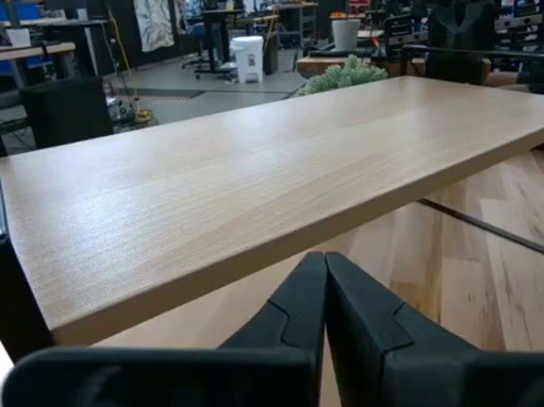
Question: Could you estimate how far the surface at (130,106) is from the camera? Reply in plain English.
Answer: Measured from the camera, the surface at (130,106) is 4301 millimetres away.

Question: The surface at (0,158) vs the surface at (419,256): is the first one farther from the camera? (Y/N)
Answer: N

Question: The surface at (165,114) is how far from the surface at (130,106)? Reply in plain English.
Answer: The estimated distance from the surface at (165,114) to the surface at (130,106) is 378 millimetres.

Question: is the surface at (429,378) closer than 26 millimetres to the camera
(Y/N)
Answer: N

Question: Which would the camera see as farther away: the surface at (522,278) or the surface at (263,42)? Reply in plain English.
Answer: Between the surface at (522,278) and the surface at (263,42), the more distant from the lens is the surface at (263,42).

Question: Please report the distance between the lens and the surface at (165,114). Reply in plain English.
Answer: In camera coordinates, the surface at (165,114) has a depth of 4291 millimetres.

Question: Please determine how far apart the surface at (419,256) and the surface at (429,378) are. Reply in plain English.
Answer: The surface at (429,378) lies at a distance from the surface at (419,256) of about 361 millimetres.

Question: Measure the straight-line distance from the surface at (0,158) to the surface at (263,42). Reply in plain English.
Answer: Going straight from the surface at (0,158) to the surface at (263,42) covers 5721 millimetres.

